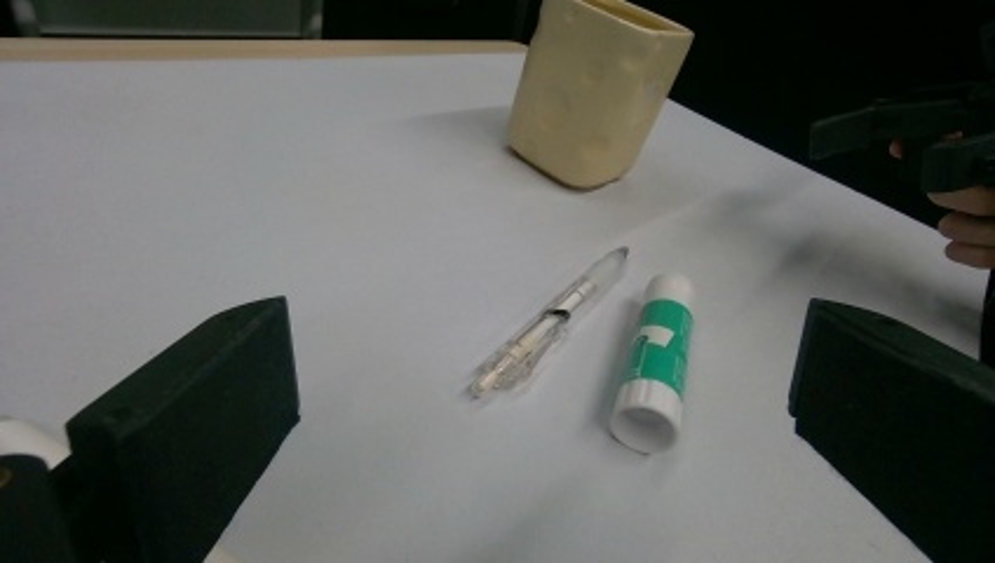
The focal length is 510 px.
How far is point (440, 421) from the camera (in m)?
0.19
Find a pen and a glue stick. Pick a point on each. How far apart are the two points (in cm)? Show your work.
Pen: at (503, 371), depth ~ 20.3 cm
Glue stick: at (644, 425), depth ~ 19.0 cm
Offset across the image ~ 5.6 cm
Depth offset = 20.3 - 19.0 = 1.3 cm
Total distance = sqrt(offset across the image**2 + depth offset**2) = sqrt(5.6**2 + 1.3**2) = 5.7 cm
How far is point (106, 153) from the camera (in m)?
0.26
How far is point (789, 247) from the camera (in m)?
0.38
